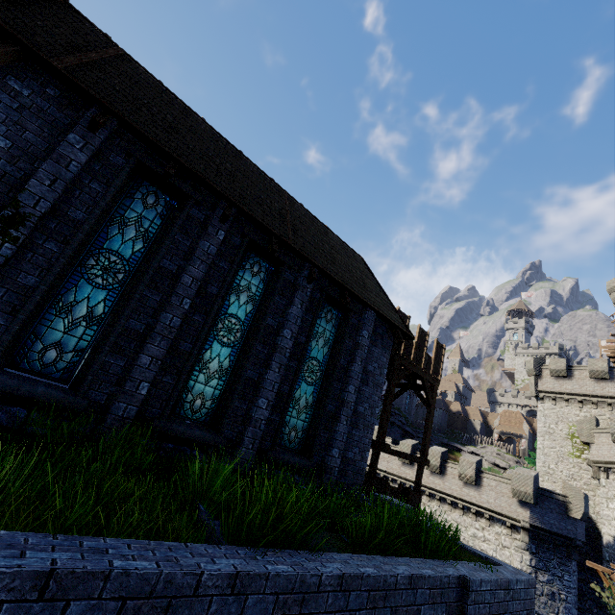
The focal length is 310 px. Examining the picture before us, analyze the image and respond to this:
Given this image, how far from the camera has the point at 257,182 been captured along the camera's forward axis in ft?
32.8

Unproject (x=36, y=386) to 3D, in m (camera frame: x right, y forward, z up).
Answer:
(-4.66, 5.30, -1.37)

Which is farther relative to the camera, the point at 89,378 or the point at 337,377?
the point at 337,377

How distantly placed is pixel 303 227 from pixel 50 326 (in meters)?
7.44

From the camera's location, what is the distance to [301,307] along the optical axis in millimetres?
8977

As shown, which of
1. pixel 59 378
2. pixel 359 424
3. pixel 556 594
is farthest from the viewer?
pixel 556 594

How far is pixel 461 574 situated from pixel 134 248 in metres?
8.89

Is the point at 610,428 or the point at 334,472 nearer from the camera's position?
the point at 334,472

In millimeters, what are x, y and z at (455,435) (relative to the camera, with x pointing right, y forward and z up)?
(33103, 68562, -28603)

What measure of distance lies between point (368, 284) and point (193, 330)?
23.7ft

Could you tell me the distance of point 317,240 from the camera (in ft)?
35.8

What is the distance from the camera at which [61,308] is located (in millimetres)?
5895

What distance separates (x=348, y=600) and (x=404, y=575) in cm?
114

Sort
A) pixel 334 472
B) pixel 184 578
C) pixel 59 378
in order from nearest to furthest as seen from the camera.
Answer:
pixel 184 578
pixel 59 378
pixel 334 472

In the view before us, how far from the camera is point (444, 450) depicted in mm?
28391

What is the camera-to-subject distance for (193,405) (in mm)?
7227

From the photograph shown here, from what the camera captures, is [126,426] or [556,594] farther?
[556,594]

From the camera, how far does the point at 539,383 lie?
31.7 metres

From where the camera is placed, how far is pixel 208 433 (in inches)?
277

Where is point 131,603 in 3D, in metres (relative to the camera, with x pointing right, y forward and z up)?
(-1.34, 2.34, -2.26)

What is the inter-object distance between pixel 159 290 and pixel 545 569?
30661mm

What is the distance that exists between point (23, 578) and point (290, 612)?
8.08 ft

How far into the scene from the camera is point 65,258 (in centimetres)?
576
